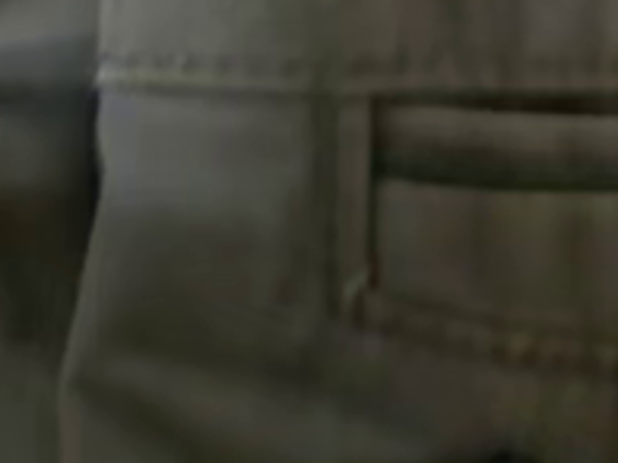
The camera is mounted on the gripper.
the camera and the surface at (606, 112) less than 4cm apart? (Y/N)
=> N.
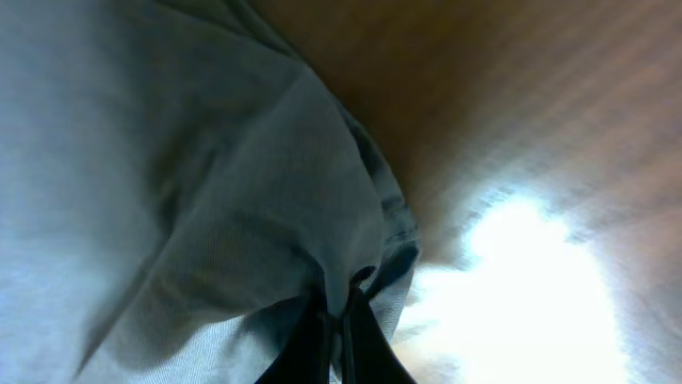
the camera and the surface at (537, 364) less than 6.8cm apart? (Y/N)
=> N.
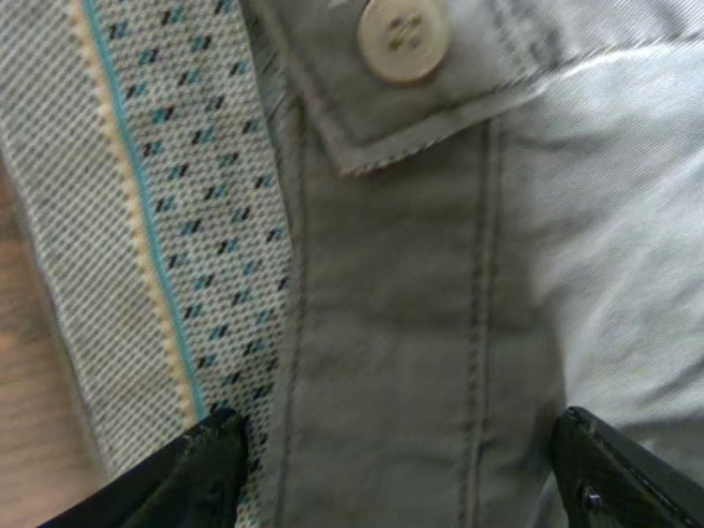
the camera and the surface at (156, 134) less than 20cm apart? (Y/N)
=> Y.
